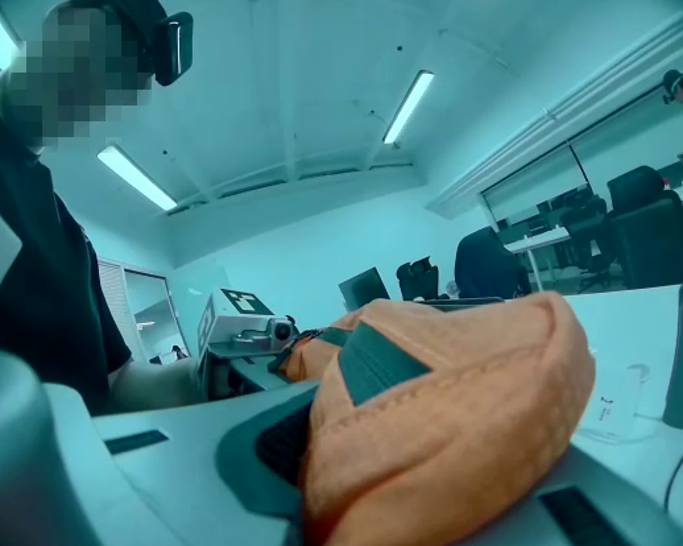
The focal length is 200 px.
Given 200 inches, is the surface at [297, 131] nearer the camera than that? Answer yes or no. Yes
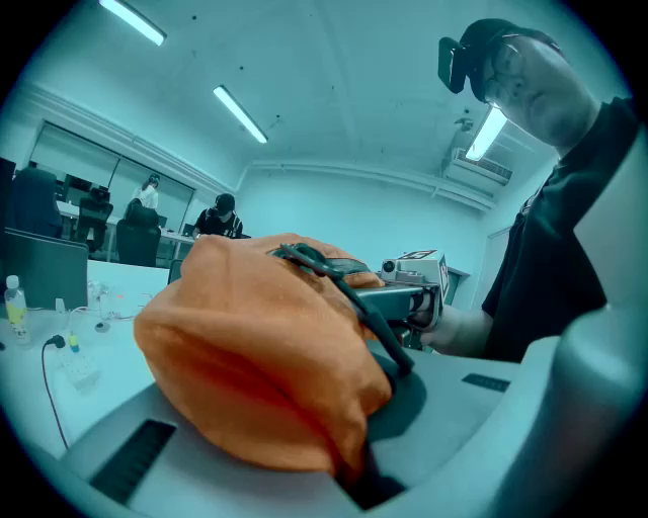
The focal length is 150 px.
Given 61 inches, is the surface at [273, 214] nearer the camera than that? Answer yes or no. No
